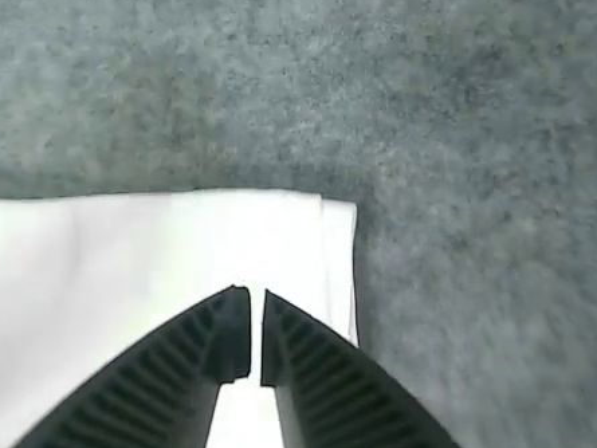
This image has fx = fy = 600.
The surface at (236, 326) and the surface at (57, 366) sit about 0.142 meters from each other.
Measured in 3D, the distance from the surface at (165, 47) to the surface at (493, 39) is 0.123 meters.
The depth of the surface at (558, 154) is 0.218 meters.
